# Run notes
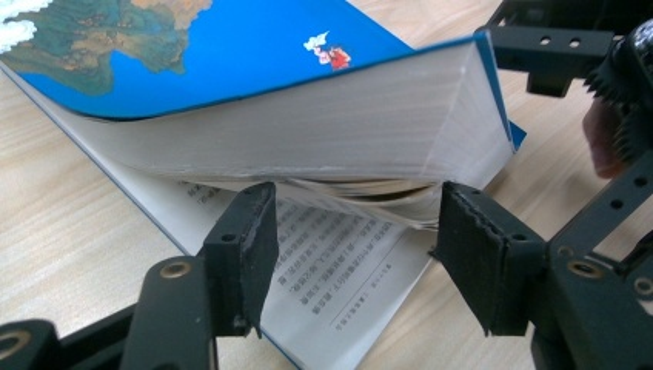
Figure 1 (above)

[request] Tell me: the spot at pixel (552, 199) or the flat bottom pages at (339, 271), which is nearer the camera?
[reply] flat bottom pages at (339, 271)
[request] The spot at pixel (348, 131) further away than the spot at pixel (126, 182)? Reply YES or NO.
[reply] NO
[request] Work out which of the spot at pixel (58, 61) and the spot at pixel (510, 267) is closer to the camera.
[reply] spot at pixel (510, 267)
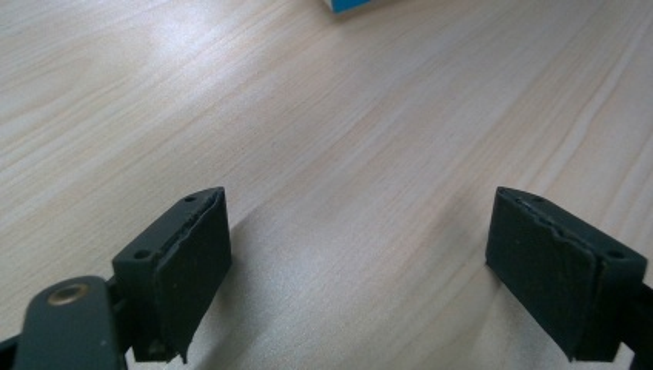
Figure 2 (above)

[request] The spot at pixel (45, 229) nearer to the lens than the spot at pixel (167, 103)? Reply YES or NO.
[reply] YES
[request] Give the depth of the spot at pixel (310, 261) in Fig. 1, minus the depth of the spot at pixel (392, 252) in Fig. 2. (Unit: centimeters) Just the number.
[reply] 6.5
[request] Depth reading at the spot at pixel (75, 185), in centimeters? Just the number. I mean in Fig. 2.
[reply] 11.9
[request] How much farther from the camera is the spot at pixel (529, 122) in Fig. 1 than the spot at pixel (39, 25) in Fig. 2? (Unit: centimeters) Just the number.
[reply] 7.8
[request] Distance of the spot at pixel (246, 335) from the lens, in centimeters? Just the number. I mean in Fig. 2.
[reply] 9.5
